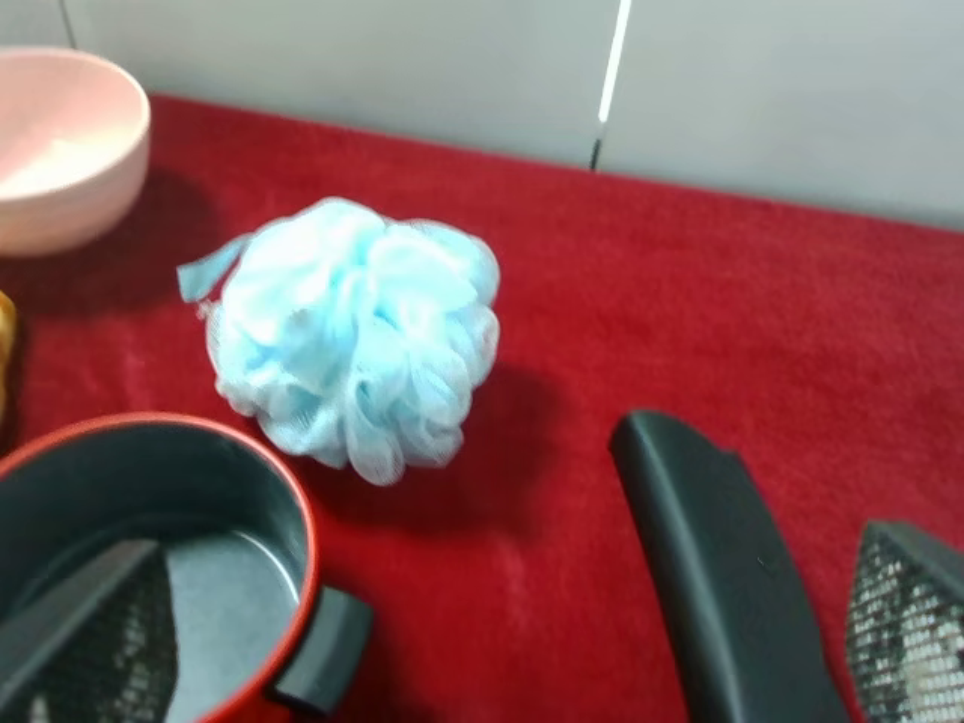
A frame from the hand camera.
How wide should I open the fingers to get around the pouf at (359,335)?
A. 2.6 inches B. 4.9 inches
B
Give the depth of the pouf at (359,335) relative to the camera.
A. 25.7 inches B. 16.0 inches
B
